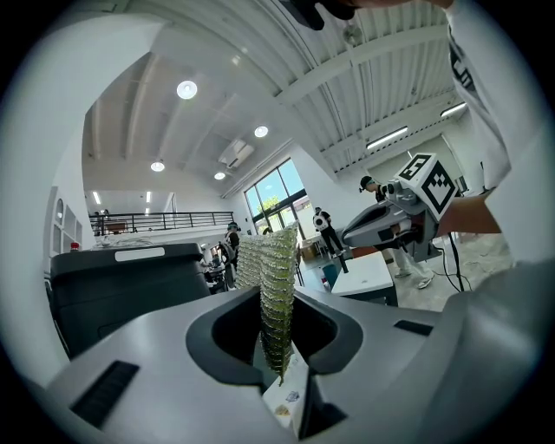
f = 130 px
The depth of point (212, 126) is 361 centimeters.
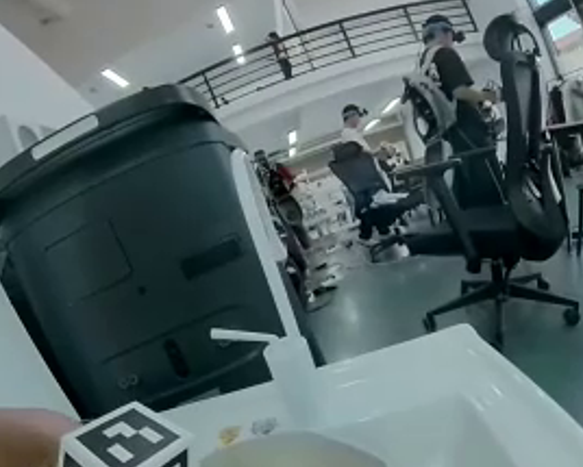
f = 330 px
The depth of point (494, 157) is 147 centimeters.
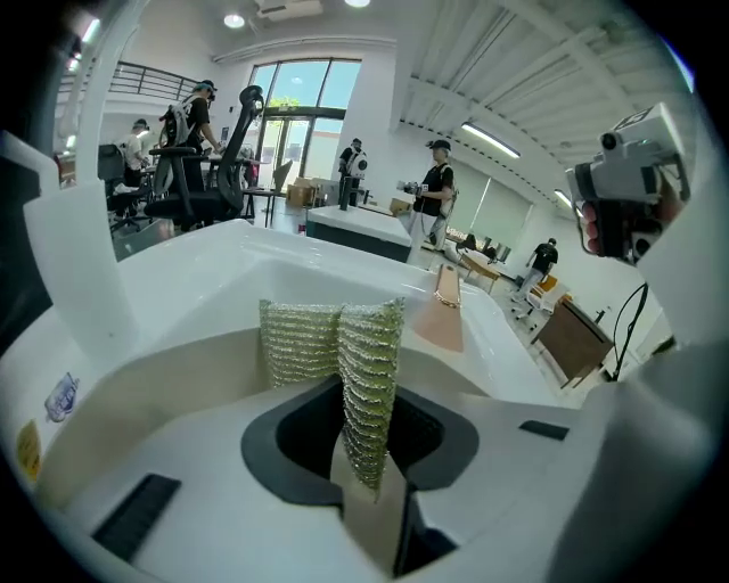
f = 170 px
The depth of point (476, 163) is 318 centimeters.
